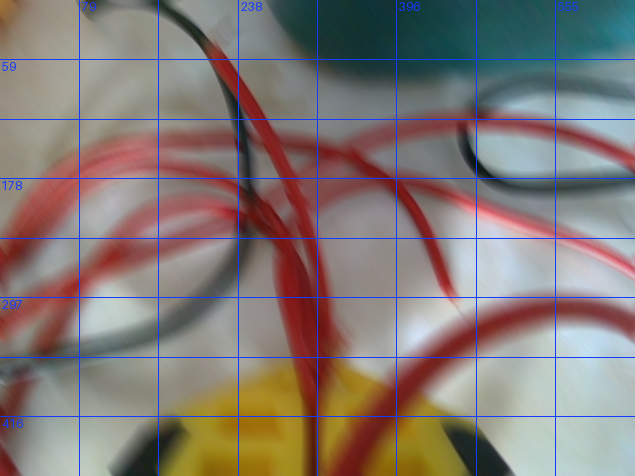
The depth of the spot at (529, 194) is 11.7 cm.
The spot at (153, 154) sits 11.5 cm from the camera.
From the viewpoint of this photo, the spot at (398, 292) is 10.6 cm away.
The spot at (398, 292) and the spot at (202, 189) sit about 6.3 cm from each other.
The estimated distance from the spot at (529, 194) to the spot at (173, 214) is 10.5 cm.
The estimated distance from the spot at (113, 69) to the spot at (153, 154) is 3.5 cm.
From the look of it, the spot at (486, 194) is 11.7 cm from the camera.
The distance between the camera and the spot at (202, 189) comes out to 11.3 cm.
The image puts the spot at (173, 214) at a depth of 11.0 cm.
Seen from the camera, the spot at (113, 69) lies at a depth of 12.4 cm.
